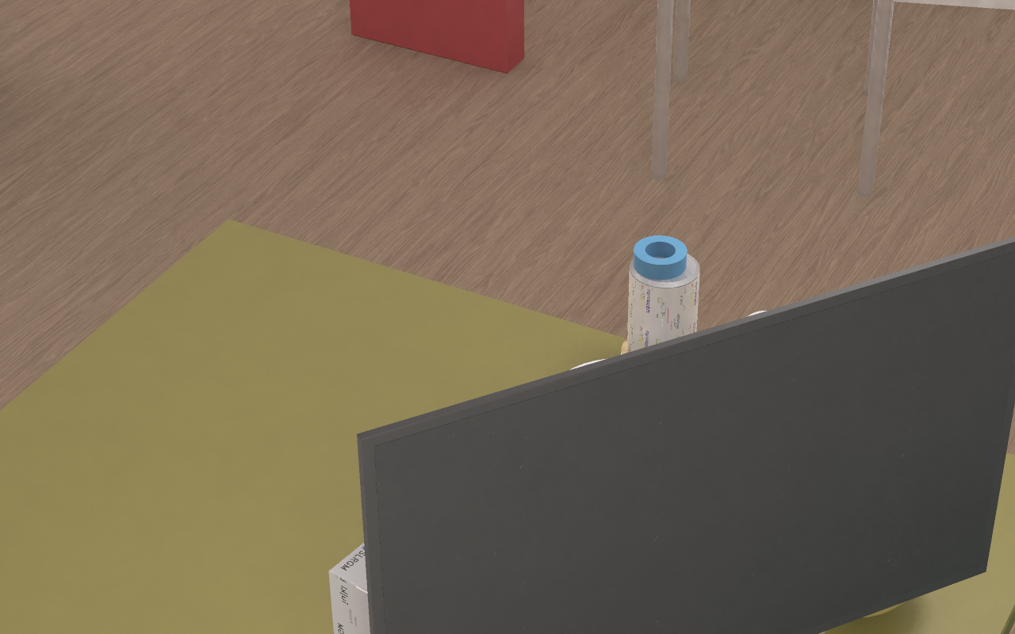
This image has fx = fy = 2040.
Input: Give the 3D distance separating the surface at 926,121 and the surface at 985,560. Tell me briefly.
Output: Looks like 227 cm.
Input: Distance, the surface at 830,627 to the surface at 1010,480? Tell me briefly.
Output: Estimated: 42 cm.
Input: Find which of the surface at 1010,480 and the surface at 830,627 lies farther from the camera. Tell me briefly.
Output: The surface at 1010,480 is further away.
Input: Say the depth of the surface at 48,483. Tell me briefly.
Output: Roughly 209 cm.
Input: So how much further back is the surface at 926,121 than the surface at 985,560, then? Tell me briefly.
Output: Depth difference is 216 cm.
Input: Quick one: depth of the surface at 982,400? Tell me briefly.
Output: 167 cm from the camera.
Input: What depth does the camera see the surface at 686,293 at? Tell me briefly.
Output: The surface at 686,293 sits about 213 cm away.
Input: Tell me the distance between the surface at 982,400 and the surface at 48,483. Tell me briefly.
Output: Best guess: 96 cm.
